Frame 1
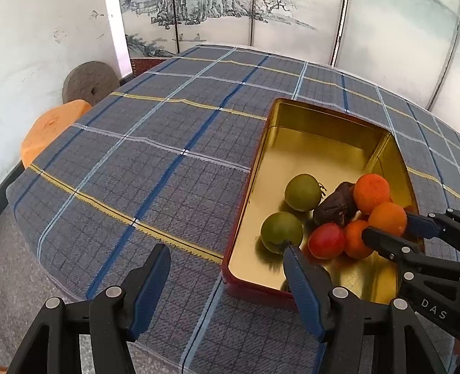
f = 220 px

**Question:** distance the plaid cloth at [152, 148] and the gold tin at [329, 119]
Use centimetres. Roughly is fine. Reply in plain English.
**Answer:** Around 24 centimetres, point to point.

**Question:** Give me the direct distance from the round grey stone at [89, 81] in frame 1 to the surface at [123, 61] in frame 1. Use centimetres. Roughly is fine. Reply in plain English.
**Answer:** 39 centimetres or so.

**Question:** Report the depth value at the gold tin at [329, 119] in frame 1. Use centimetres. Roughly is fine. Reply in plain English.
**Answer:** Close to 27 centimetres.

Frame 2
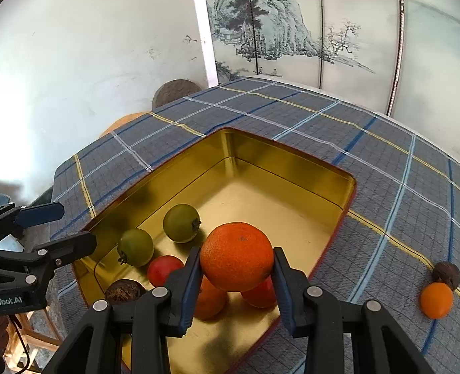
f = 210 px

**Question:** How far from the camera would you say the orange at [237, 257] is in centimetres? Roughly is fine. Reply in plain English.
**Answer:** About 9 centimetres.

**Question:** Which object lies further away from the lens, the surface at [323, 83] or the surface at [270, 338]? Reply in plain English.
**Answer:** The surface at [323, 83] lies farther out.

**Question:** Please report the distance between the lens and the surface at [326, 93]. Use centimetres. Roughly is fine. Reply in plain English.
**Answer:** The surface at [326, 93] sits about 47 centimetres away.

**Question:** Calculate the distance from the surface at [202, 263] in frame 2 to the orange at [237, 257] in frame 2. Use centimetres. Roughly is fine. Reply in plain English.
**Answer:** That's roughly 2 centimetres.

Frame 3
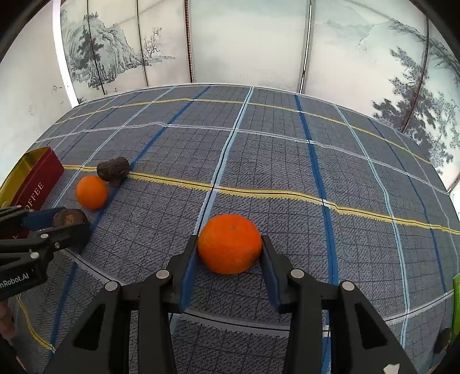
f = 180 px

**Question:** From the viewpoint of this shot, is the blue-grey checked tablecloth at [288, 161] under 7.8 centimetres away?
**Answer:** No

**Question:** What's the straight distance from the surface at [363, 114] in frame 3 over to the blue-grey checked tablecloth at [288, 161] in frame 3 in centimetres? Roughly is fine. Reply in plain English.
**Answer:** About 36 centimetres, straight-line.

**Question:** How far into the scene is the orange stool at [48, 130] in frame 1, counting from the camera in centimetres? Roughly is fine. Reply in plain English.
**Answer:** Somewhere near 58 centimetres.

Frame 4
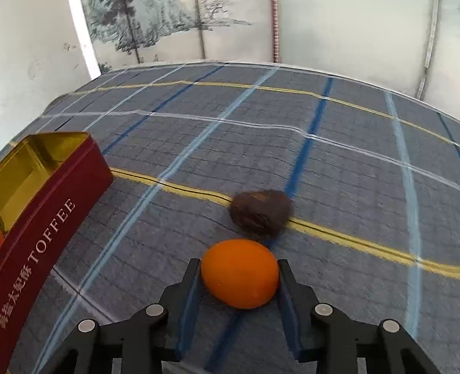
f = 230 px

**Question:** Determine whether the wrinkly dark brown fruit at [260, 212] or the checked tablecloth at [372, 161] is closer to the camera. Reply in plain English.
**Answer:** Going with the wrinkly dark brown fruit.

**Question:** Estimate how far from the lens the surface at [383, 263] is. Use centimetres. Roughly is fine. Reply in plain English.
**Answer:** Its depth is about 12 centimetres.

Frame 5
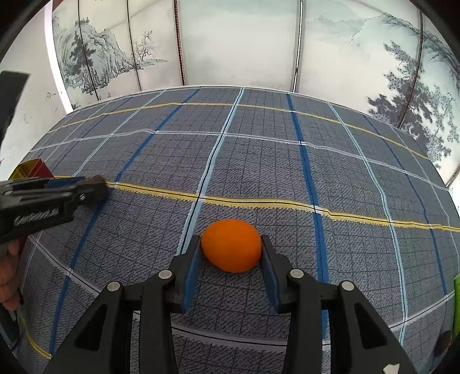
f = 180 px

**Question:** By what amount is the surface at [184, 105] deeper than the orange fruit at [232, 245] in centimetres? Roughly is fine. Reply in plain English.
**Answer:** 20 centimetres farther.

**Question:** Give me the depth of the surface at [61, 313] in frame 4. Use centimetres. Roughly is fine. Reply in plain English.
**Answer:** Estimated at 11 centimetres.

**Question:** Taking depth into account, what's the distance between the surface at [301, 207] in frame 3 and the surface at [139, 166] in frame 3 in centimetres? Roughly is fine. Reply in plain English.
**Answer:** The distance is about 18 centimetres.

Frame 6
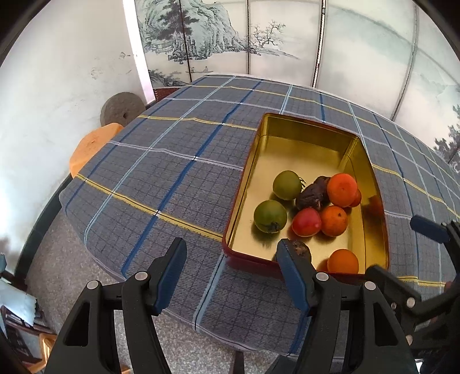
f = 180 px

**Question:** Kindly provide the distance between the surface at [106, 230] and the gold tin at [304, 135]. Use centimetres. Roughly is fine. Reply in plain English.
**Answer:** 35 centimetres or so.

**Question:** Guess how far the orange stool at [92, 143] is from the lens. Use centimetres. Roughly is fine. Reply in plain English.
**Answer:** About 62 centimetres.

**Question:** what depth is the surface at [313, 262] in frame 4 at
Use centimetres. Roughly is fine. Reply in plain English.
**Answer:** 13 centimetres from the camera.

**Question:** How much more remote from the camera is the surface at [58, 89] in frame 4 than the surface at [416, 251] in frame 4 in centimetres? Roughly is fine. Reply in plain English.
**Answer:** Close to 113 centimetres.

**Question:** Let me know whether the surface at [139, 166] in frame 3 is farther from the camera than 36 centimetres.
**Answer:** No

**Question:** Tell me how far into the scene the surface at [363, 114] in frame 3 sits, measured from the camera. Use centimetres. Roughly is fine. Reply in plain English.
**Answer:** That's 33 centimetres.

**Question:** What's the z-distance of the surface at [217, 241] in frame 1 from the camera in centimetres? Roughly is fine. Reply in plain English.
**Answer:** Its depth is about 20 centimetres.

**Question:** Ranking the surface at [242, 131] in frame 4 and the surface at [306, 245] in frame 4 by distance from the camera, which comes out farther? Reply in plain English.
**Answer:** The surface at [242, 131] in frame 4 is farther.

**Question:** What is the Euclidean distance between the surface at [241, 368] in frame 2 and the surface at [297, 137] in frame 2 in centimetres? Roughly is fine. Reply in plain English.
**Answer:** Close to 31 centimetres.

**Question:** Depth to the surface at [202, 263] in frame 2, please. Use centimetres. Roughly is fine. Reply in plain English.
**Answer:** Its depth is about 10 centimetres.

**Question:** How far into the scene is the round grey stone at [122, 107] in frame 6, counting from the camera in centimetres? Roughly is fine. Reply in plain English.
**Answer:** Its depth is about 117 centimetres.

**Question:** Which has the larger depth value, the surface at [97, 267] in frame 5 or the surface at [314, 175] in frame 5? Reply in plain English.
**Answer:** The farther one is the surface at [314, 175] in frame 5.

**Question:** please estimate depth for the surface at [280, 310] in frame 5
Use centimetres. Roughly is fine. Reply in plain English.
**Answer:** Estimated at 6 centimetres.

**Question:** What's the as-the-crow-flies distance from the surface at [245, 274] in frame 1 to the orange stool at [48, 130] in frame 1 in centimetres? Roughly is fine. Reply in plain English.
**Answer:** Roughly 83 centimetres in a straight line.

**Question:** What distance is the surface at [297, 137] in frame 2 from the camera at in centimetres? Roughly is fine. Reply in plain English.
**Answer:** It's roughly 31 centimetres from the lens.

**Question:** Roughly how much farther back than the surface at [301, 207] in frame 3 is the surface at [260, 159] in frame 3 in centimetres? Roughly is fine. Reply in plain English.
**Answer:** The gap is 4 centimetres.

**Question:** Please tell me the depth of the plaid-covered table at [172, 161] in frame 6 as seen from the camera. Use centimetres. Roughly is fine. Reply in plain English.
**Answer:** The camera is 28 centimetres from the plaid-covered table at [172, 161] in frame 6.

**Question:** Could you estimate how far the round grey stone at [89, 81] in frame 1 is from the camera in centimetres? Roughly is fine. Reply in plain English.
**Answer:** It's about 115 centimetres away.

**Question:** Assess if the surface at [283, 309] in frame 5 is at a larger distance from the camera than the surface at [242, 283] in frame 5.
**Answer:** No

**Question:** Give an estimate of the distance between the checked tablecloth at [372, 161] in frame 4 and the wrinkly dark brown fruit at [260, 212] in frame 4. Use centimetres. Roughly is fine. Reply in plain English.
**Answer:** Around 14 centimetres, point to point.

